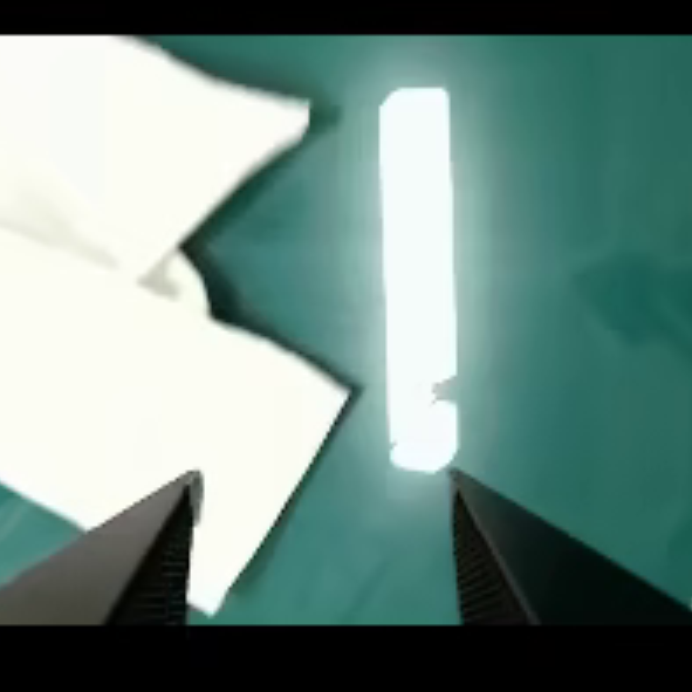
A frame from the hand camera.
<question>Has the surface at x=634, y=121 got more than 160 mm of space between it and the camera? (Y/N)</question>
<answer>Y</answer>
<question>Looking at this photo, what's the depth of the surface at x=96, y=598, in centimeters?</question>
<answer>The surface at x=96, y=598 sits about 10.8 cm away.</answer>
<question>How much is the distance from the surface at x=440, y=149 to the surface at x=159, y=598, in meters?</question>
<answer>It's about 0.199 m.</answer>
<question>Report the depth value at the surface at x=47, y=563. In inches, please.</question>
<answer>Somewhere near 4.6 in.</answer>
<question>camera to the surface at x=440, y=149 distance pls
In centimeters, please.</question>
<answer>Around 28.7 cm.</answer>
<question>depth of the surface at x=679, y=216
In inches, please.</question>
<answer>Maybe 10.2 in.</answer>
